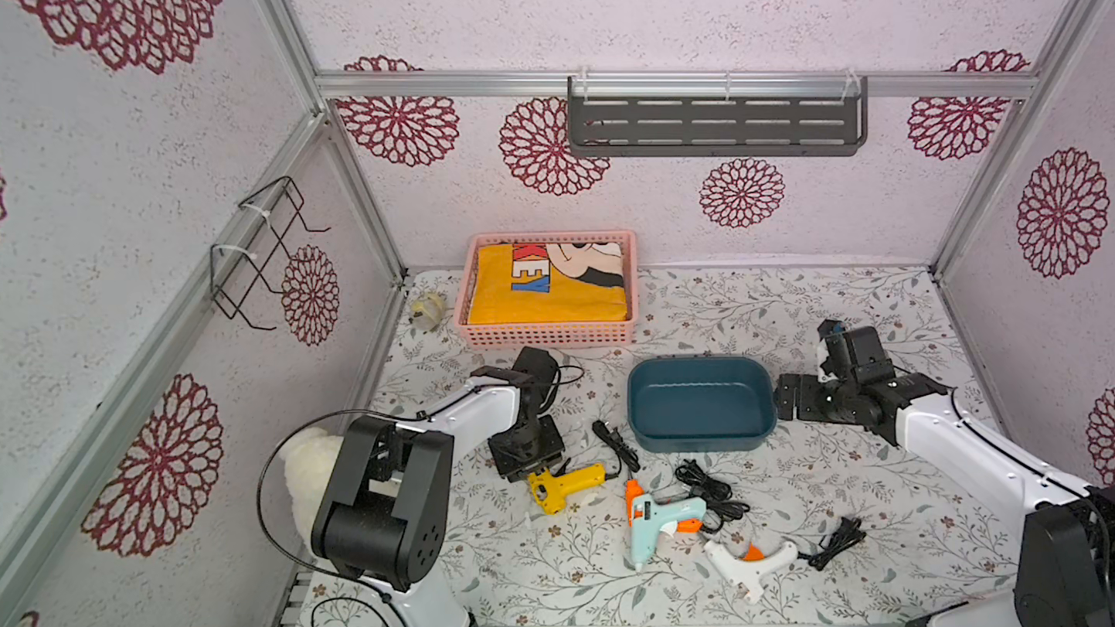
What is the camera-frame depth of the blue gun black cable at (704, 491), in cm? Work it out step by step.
Opposite edges: (679, 462), (728, 520)
Physical size ≈ 11.6 cm
Size in the image = √((728 − 679)² + (520 − 462)²) = 76 px
Focal length ≈ 570 px
Depth = focal length × physical size ÷ size in the image = 570 × 11.6 ÷ 76 = 87.0 cm
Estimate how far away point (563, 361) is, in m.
1.090
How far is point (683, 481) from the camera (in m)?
0.915
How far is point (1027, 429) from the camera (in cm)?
102.7
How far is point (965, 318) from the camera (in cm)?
121.4
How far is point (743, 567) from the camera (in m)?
0.837
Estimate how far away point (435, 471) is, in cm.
48.8
